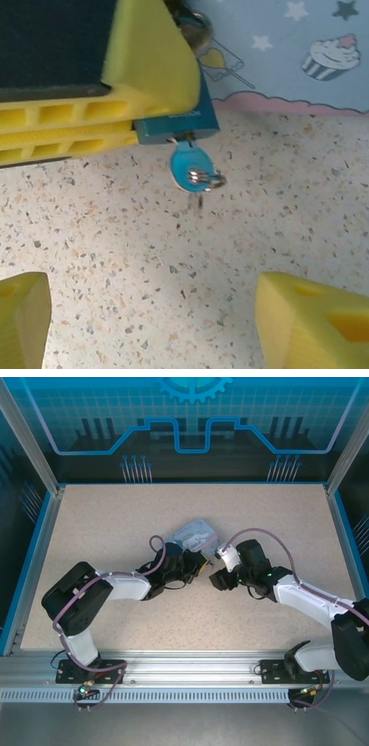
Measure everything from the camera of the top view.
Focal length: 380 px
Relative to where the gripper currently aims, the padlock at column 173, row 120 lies 1 centimetre to the right and 3 centimetres up.
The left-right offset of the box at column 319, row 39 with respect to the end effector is 5 centimetres to the right.
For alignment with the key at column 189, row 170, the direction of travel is right.
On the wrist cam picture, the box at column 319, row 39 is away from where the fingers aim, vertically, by 5 centimetres up.
